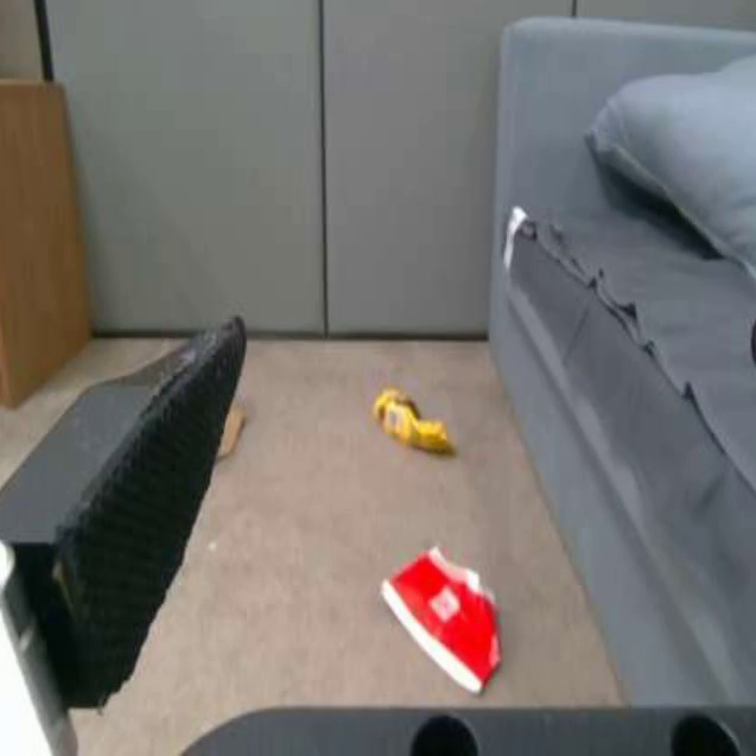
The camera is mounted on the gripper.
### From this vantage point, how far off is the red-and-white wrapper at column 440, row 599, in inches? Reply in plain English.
Relative to the camera, the red-and-white wrapper at column 440, row 599 sits at a depth of 29 inches.

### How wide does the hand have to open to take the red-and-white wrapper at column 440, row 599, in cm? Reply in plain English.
The width of the red-and-white wrapper at column 440, row 599 is 10 centimetres.

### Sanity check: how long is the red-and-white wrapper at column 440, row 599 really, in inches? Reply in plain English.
At its longest, the red-and-white wrapper at column 440, row 599 measures roughly 6 inches.

